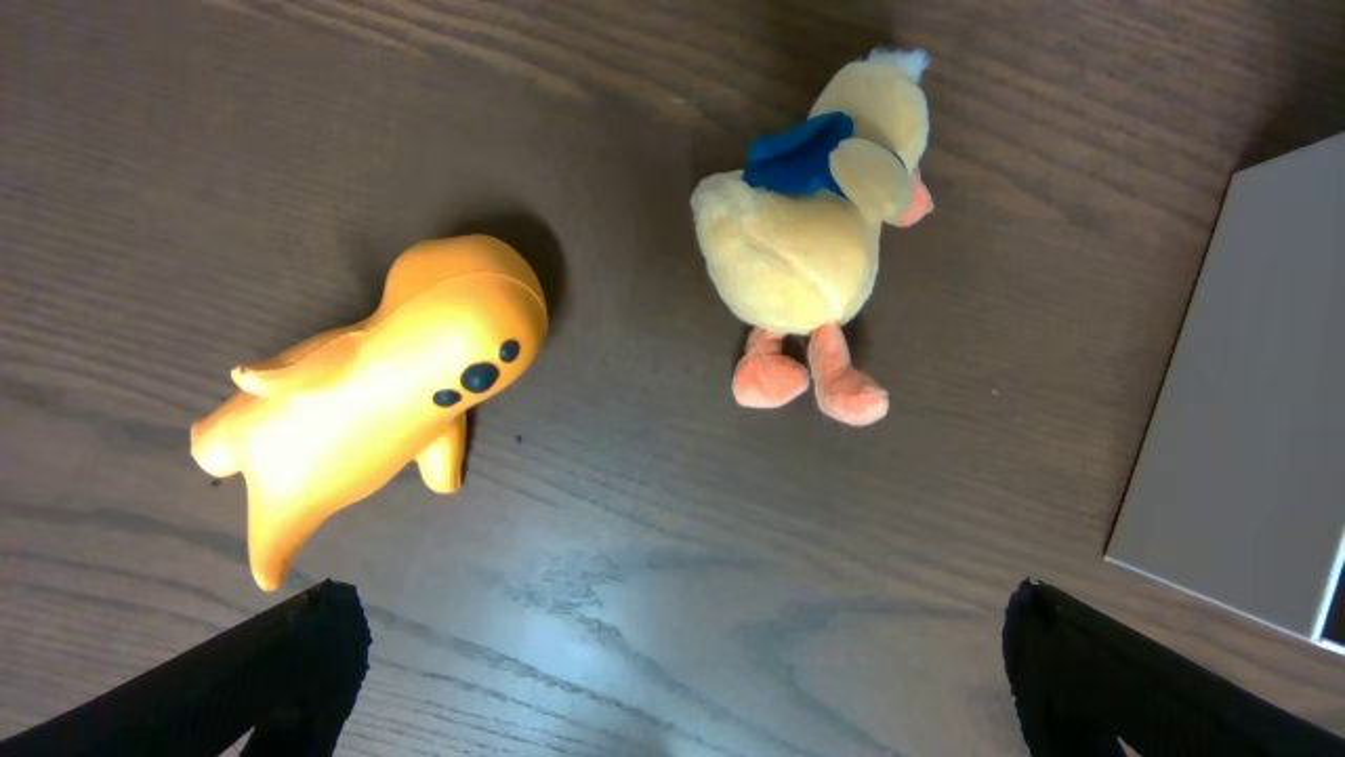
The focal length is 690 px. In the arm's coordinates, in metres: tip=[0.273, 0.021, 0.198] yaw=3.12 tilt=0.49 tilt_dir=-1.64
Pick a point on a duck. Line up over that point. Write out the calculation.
Duck: at (818, 200)
Going straight down, the gripper lands at: (661, 470)
Error right in the picture ≈ 0.055 m
Error up in the picture ≈ 0.103 m
Picture right, in the arm's axes = (cos(yaw), sin(yaw)) = (cos(3.12), sin(3.12)) = (-1.000, 0.022)
Picture up, in the arm's axes = (-sin(yaw), cos(yaw)) = (-0.022, -1.000)
Move = error right × picture right + error up × picture up = 0.055 × (-1.000, 0.022) + 0.103 × (-0.022, -1.000) = (-0.057, -0.102) m
Goal = tip + move = (0.273, 0.021) + (-0.057, -0.102) = (0.216, -0.081) m
Distance to move = √((-0.057)² + (-0.102)²) = 0.117 m
Lined up before moving (within 0.02 m)? 0.117 ≥ 0.02, so no
